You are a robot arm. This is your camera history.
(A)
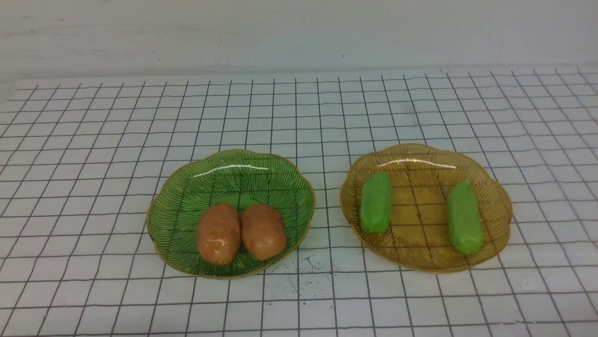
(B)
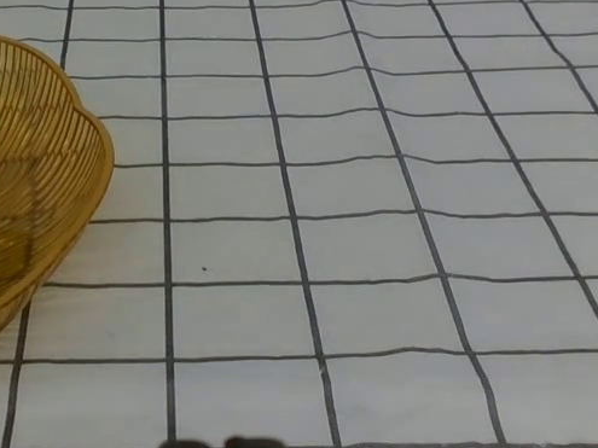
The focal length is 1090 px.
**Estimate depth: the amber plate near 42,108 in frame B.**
The amber plate near 42,108 in frame B is at a depth of 41.6 cm.

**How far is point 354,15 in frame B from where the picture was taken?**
From the lens, point 354,15 in frame B is about 57.1 cm away.

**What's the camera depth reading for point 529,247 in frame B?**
Along the camera's viewing axis, point 529,247 in frame B is 40.6 cm out.

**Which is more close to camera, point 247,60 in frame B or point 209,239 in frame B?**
Looking at point 247,60 in frame B and point 209,239 in frame B, what sits nearer the lens is point 209,239 in frame B.

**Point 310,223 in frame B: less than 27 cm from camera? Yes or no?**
No.

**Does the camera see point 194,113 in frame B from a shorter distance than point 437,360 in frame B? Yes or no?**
No.

